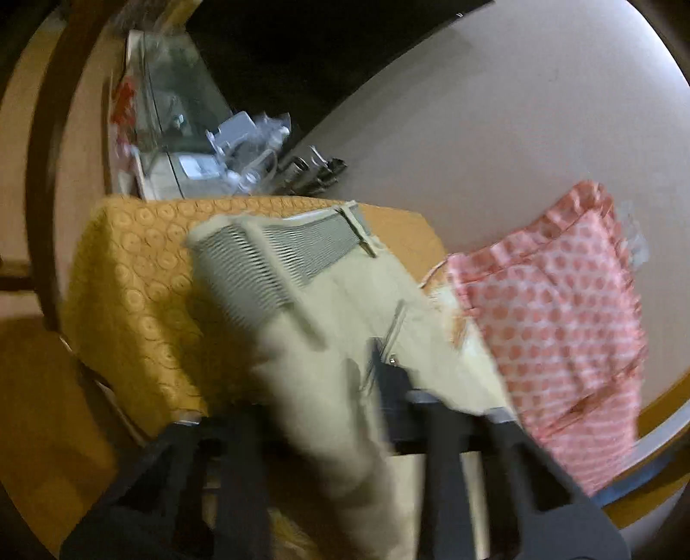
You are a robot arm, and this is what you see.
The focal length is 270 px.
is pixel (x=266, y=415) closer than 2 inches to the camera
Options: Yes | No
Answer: No
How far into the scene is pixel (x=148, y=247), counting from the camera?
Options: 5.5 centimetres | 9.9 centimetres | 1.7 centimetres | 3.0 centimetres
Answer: 9.9 centimetres
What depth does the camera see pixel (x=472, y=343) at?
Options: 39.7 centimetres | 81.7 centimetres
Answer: 39.7 centimetres
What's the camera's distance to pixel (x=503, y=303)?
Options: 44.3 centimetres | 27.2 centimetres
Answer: 44.3 centimetres
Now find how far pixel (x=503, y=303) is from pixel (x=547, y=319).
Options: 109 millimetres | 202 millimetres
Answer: 109 millimetres
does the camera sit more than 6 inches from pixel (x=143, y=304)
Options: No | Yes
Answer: No
